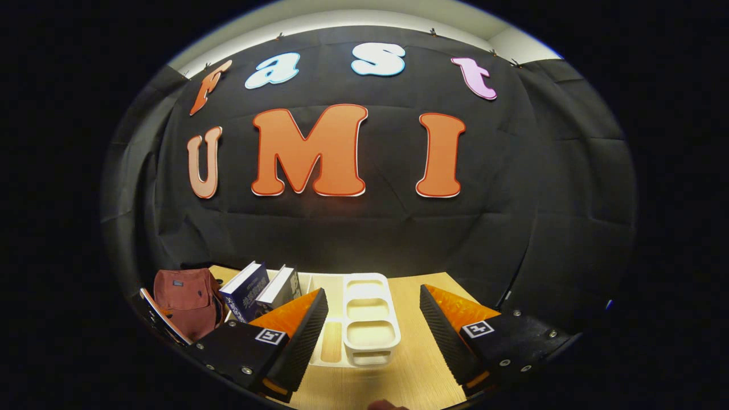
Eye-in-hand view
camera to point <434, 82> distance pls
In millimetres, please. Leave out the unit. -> 422
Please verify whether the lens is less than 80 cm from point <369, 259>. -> yes
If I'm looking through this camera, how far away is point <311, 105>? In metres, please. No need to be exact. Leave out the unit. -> 0.44
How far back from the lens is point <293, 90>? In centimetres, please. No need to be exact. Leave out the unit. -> 42
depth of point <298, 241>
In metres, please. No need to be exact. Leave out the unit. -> 0.57
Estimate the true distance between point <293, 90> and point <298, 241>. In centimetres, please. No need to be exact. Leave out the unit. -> 56
